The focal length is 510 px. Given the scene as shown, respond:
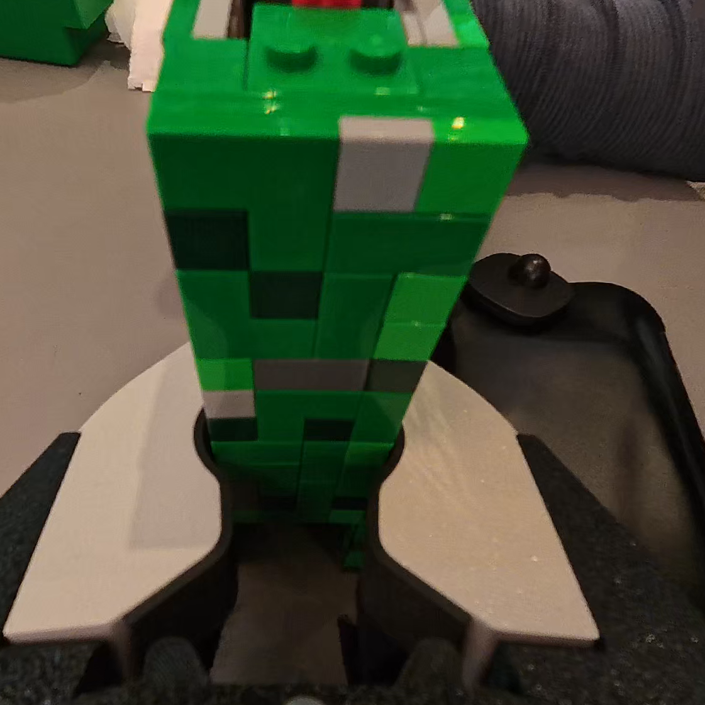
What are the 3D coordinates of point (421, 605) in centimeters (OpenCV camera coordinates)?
(0.9, 3.4, 6.8)

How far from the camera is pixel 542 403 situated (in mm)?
198

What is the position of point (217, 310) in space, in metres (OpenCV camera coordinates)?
(-0.018, -0.005, 0.064)

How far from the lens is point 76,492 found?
0.075 m

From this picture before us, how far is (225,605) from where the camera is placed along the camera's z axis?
0.073 m

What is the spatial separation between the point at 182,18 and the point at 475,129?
0.112ft

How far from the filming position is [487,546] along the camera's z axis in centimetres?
7.4

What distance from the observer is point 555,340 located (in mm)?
219

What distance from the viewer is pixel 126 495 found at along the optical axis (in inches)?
2.98

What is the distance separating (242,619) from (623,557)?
11.2 centimetres

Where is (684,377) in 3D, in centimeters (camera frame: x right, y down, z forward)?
(13.6, 1.2, 22.8)

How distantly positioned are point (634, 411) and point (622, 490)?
3.6 centimetres

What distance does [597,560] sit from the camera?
0.241ft

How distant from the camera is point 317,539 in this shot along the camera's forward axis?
16.3cm

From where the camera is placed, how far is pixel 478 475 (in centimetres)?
8.6
